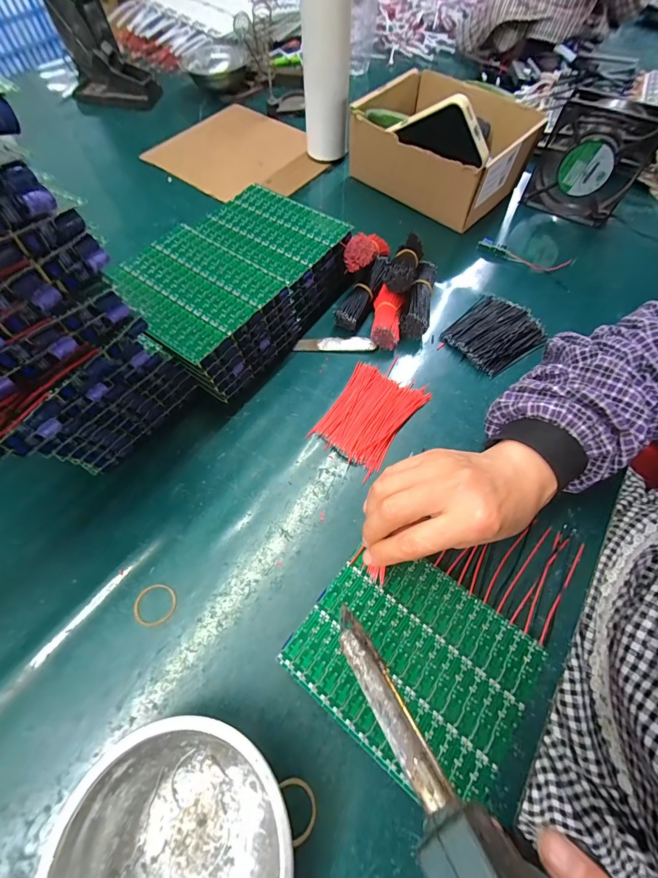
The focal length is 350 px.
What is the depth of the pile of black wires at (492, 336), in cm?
40.3
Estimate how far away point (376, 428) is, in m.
0.346
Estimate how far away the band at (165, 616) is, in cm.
27.2
